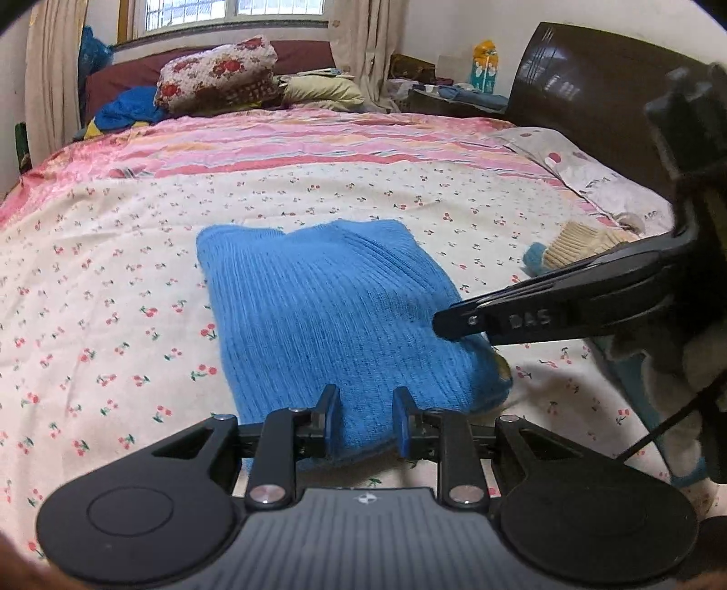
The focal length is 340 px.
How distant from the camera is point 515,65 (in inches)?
51.82

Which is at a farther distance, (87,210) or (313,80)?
(313,80)

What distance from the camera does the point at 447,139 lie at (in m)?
0.841

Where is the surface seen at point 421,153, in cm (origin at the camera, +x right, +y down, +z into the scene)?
(12.4, -36.4, 69.2)

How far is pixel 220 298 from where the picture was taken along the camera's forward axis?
0.695 ft

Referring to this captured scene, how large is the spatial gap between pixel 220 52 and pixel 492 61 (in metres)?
1.451

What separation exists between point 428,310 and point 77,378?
272 millimetres

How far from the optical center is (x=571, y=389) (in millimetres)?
253

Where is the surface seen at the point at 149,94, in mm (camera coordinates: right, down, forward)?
(-1174, -1202, 1255)

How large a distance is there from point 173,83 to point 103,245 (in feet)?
4.554

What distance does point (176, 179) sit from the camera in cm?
47.6

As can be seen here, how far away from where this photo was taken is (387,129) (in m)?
0.842

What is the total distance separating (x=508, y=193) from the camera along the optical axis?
61.3 centimetres

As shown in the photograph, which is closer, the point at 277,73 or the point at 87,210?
the point at 87,210

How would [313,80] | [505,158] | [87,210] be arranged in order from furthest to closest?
[313,80] > [505,158] > [87,210]

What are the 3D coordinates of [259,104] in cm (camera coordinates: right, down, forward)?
(-55.1, -109.3, 143.9)

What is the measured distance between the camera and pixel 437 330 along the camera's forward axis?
204 millimetres

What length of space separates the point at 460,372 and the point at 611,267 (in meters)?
0.108

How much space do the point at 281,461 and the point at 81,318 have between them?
0.977 feet

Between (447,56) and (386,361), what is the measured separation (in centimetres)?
238.9

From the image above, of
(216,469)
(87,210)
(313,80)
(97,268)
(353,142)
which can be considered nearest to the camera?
(216,469)

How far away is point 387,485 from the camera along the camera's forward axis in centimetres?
18.1

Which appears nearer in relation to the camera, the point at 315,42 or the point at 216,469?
the point at 216,469
